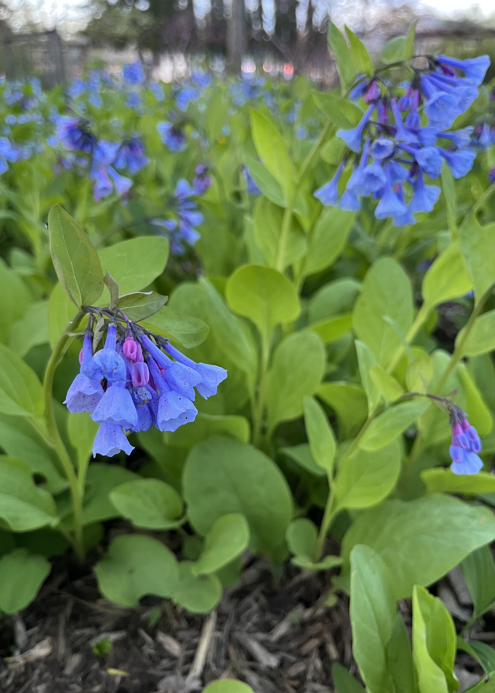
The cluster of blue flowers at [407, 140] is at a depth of 39.1 cm.
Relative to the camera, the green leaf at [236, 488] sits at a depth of 45.1 cm.
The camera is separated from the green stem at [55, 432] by 38.2 cm.
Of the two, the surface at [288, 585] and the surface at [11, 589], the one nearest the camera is the surface at [11, 589].
